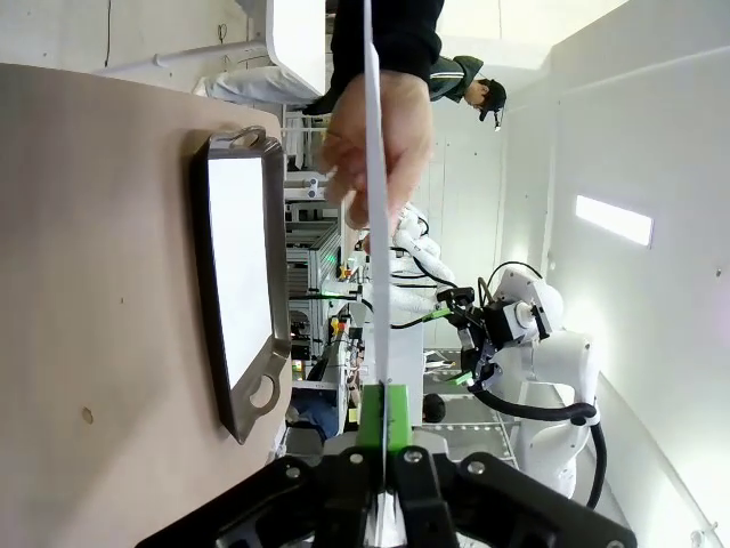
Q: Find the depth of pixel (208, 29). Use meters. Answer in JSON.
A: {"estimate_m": 2.04}
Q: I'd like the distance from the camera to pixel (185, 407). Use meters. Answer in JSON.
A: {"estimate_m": 0.40}
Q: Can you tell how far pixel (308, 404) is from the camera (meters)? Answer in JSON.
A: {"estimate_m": 2.53}
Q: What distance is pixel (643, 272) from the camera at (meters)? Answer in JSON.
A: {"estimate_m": 2.24}
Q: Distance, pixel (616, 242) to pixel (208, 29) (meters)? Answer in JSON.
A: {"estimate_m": 3.06}
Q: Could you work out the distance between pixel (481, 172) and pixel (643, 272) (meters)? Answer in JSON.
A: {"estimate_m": 2.76}
